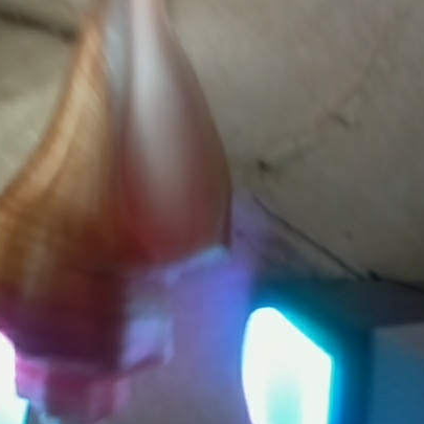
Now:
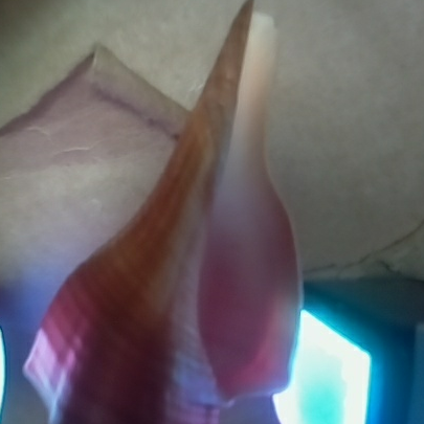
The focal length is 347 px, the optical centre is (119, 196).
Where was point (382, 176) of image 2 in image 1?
[313, 32]
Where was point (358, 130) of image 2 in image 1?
out of view
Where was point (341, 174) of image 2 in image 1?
[271, 41]
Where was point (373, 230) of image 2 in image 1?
[319, 90]
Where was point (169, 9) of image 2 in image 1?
out of view
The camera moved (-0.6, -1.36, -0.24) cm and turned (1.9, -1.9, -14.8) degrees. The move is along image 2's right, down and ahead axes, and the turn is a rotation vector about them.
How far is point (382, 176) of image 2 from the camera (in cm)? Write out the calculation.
In image 1: (313, 32)
Lens distortion: too large to triangulate
Estimated depth ≈ 6.1 cm
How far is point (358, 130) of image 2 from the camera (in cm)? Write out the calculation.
In image 1: out of view, so can't triangulate
Estimated depth ≈ 6.1 cm
